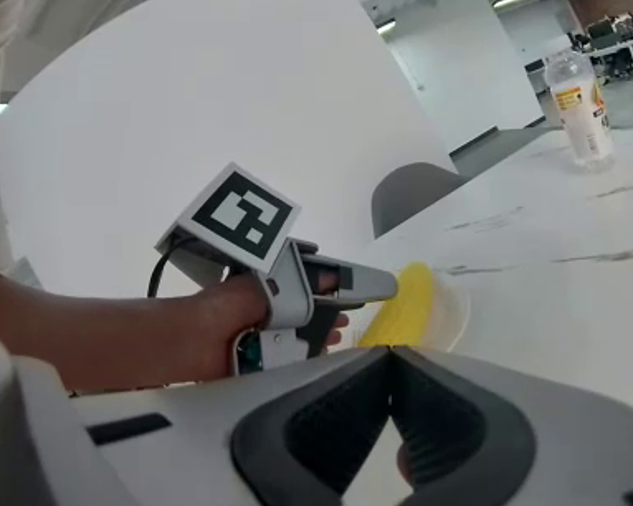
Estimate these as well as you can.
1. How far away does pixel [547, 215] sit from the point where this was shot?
0.2 meters
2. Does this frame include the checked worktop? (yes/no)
No
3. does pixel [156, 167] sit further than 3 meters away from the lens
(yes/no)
No
